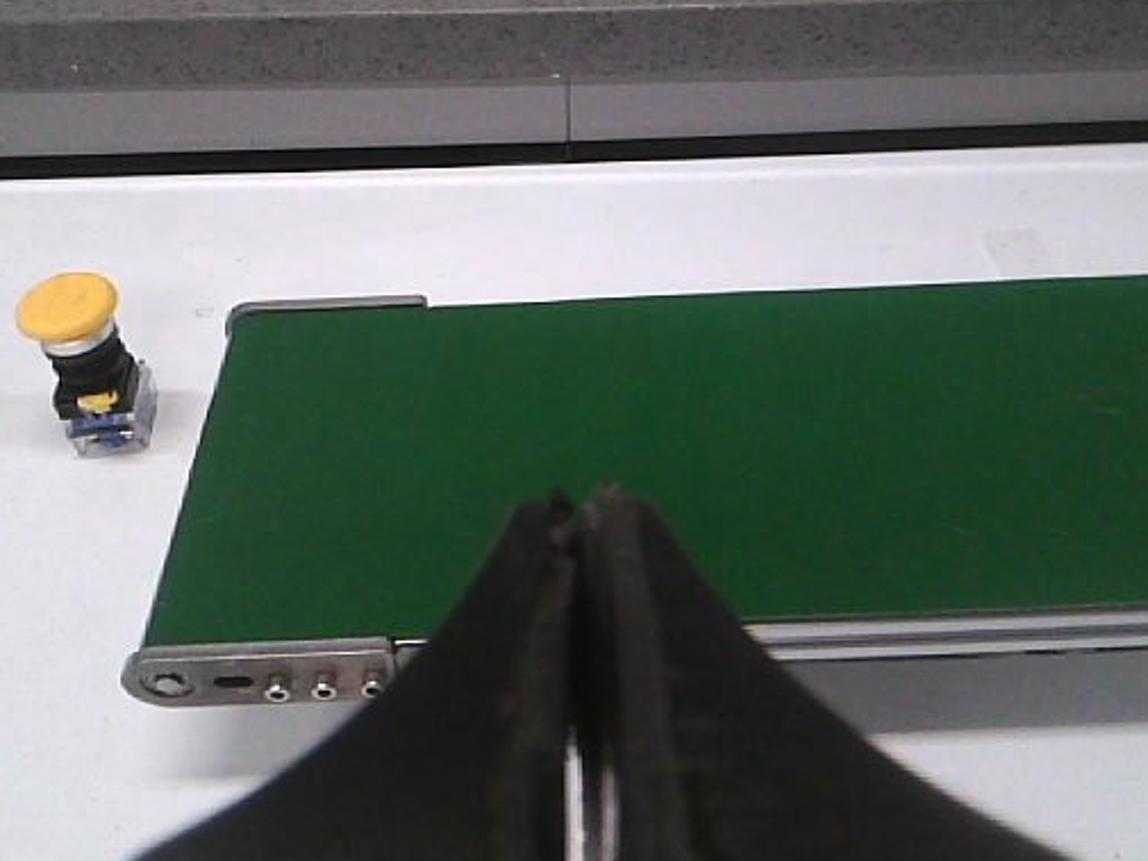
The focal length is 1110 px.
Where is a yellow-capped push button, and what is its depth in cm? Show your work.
Position in the image: (69, 305)
Edge pixels: (19, 307), (114, 307)
Span in pixels = 114 - 19 = 95 px
True span ≈ 3.7 cm
Depth = focal length · true span / span in pixels = 1110 · 3.7 / 95 = 43.2 cm
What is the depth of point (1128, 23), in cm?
57.7
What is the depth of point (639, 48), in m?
0.583
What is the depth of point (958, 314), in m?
0.435
